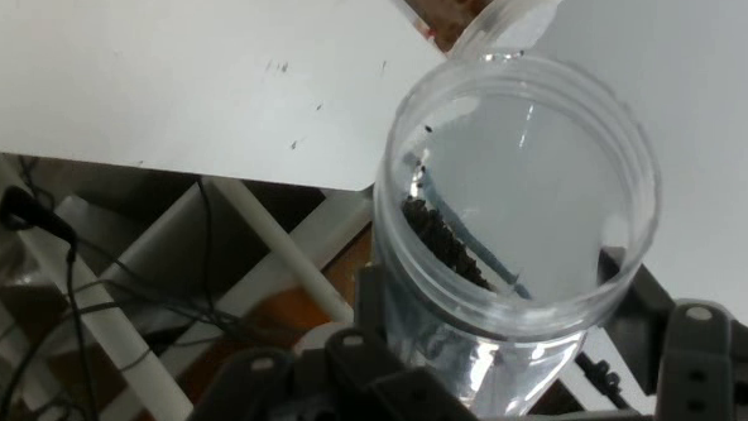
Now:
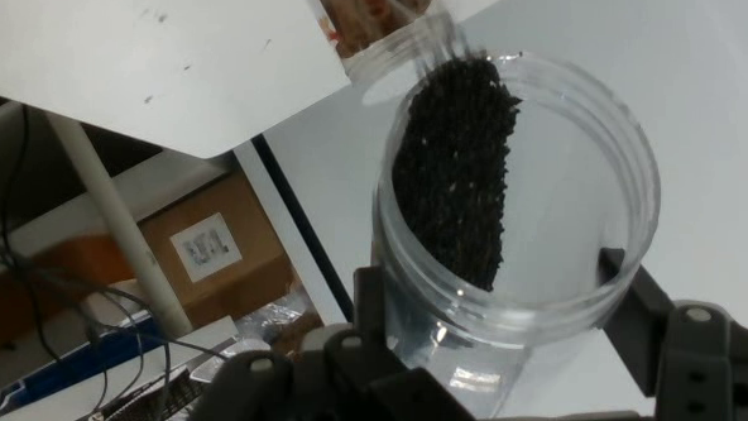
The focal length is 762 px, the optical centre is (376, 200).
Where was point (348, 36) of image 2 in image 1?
[441, 28]
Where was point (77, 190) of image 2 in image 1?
[263, 252]
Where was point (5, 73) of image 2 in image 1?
[169, 150]
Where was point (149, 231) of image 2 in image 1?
[333, 275]
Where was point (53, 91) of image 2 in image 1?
[212, 157]
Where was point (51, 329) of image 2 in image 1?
hidden
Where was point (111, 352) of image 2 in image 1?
hidden
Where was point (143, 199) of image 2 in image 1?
[320, 245]
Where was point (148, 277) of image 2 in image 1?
[340, 316]
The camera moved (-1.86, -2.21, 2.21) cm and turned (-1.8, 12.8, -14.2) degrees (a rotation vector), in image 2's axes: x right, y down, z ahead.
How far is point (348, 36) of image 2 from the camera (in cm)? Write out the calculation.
Same point in image 1: (441, 28)
Lens distortion: small
Without the rotation = (441, 28) rotated by (1.8, -12.8, 14.2) degrees = (315, 3)
Parallax in x = 315 - 348 = -33 px
Pixels from centre = 315 - 376 = -61 px
Depth = (focal length · move right - pixels from centre · move ahead) / parallax = (762 · (-1.86) - (-61) · 2.21) / (-33) = (-1417.32 - (-134.81)) / (-33) = -1282.51 / (-33) = 38.9 cm
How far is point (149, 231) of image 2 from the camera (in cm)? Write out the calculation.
Same point in image 1: (333, 275)
Lens distortion: small
Without the rotation = (333, 275) rotated by (1.8, -12.8, 14.2) degrees = (144, 219)
Parallax in y = 219 - 231 = -12 px
Pixels from centre = 219 - 200 = 19 px
Depth = (focal length · move down - pixels from centre · move ahead) / parallax = (762 · (-2.21) - 19 · 2.21) / (-12) = (-1684.02 - 41.99) / (-12) = -1726.01 / (-12) = 143.8 cm
